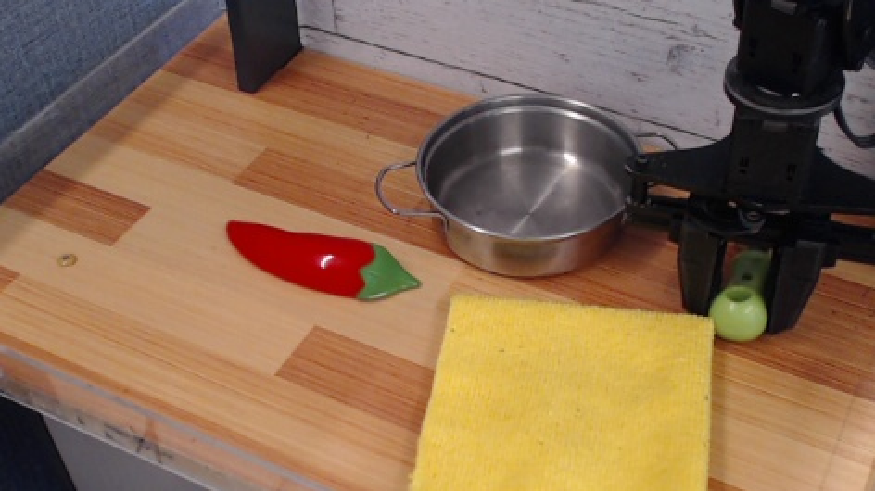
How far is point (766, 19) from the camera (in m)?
0.367
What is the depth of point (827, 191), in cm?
41.4
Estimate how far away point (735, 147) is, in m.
0.401
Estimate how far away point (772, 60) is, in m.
0.375
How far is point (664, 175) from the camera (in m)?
0.425
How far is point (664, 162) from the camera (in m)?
0.431
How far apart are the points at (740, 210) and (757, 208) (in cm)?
2.3
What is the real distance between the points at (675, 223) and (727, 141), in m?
0.037
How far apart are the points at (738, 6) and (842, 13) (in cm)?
3.4
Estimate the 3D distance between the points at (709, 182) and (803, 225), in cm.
4.1
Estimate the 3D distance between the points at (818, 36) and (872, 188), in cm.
8.0
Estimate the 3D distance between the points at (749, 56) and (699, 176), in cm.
5.7
